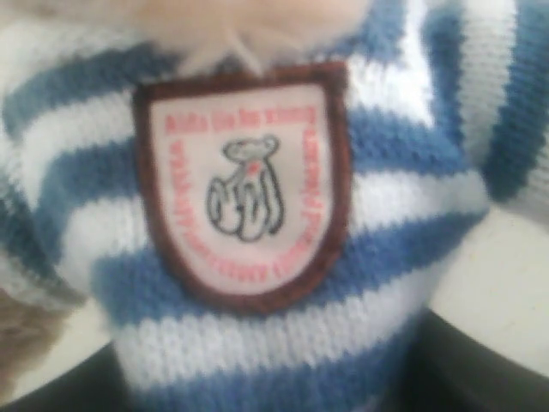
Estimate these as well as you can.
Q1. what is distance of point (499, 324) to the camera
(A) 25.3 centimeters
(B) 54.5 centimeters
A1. (A)

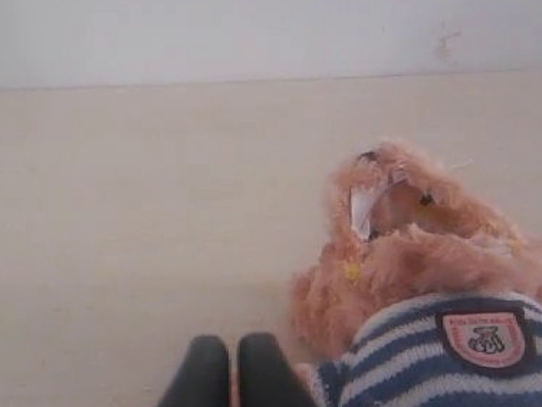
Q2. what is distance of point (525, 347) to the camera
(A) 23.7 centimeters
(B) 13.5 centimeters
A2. (A)

